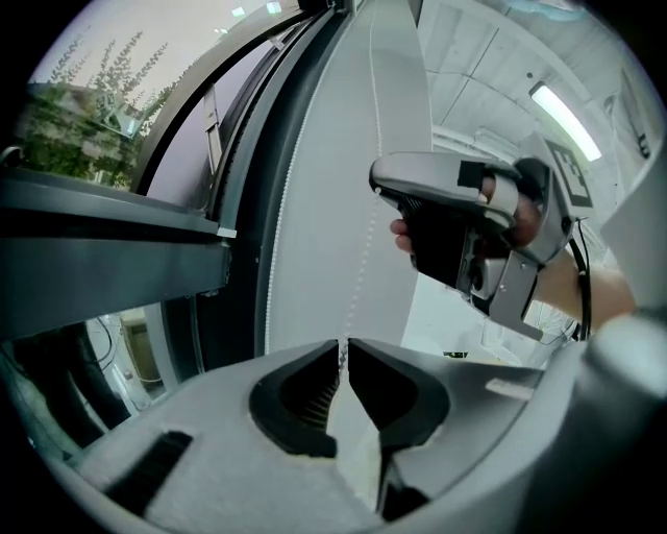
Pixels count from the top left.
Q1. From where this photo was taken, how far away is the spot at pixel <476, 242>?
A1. ~11.1 cm.

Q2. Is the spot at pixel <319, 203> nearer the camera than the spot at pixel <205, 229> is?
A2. No.

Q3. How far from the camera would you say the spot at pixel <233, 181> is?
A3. ~16.9 cm.

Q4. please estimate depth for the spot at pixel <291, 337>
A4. ~24.6 cm.

